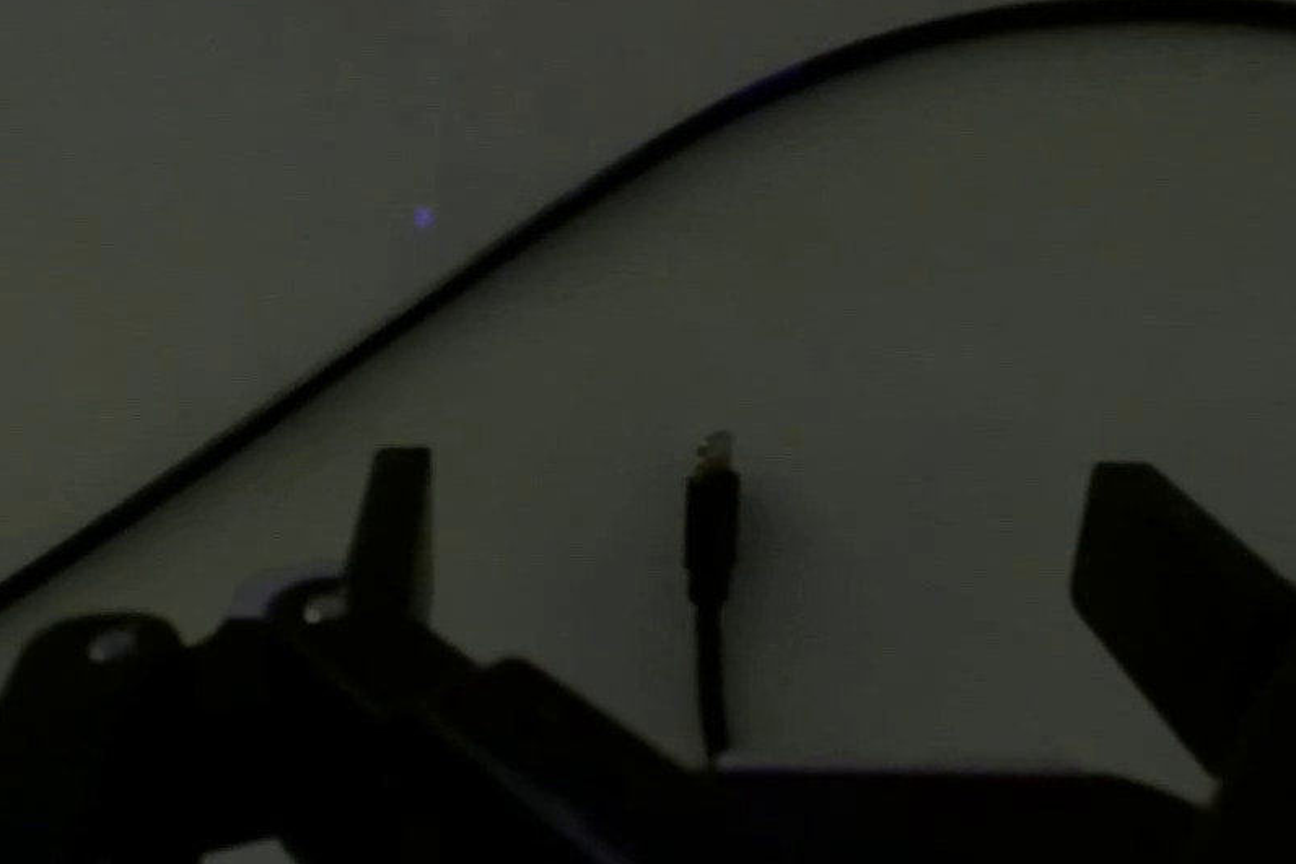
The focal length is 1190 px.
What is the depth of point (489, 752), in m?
0.09
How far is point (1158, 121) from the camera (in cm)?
18.2
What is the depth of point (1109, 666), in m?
0.19
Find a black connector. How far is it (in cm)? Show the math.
Position in the image: (713, 482)
Endpoints: (703, 740), (715, 433)
Apparent span = sqrt((715 - 703)**2 + (740 - 433)**2) = 307 px
Physical span ~ 5.0 cm
Distance from the camera = focal length * physical span / apparent span = 1190 * 5.0 / 307 = 19.4 cm
